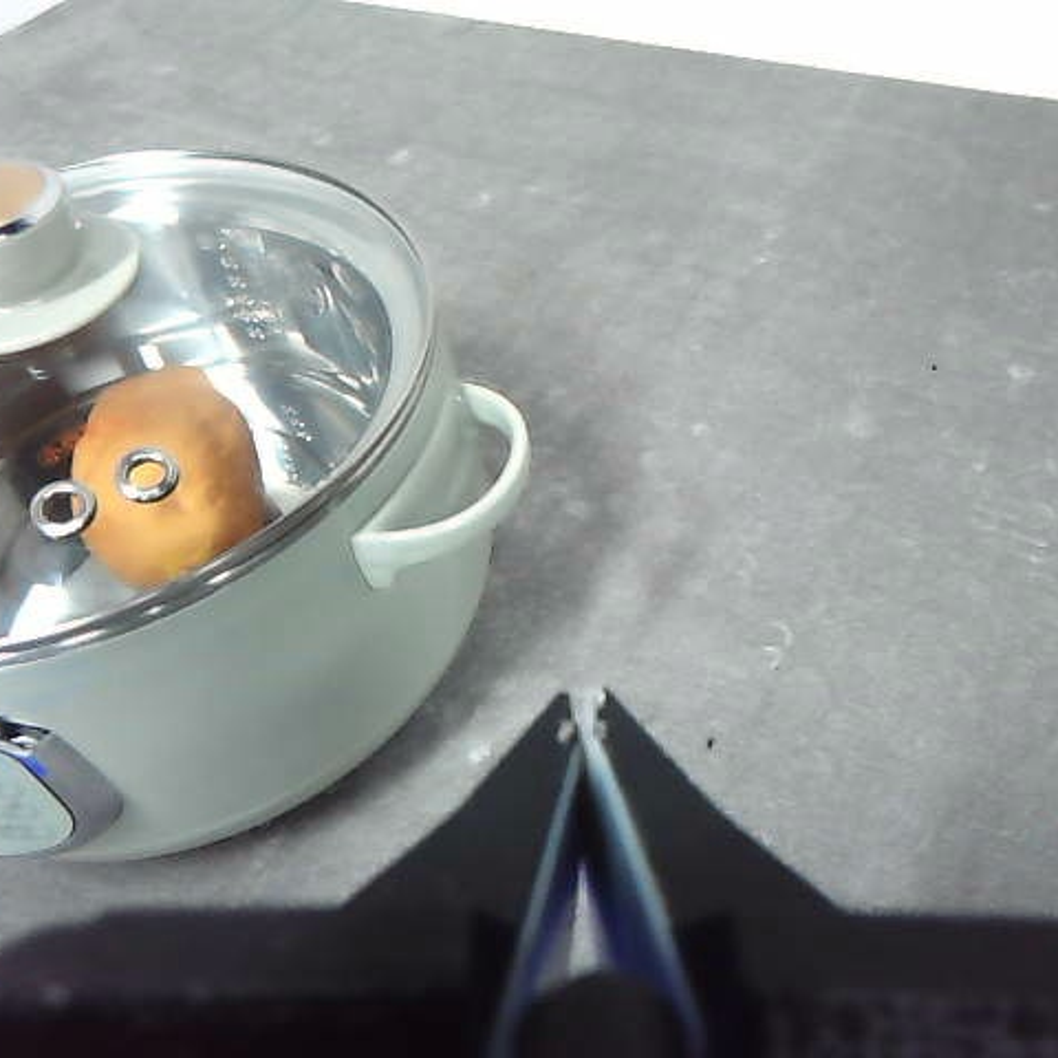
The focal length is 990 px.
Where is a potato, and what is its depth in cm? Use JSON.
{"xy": [166, 503], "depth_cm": 32.9}
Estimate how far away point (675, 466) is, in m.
0.462
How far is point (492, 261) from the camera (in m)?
0.577
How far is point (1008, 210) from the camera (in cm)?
57.2
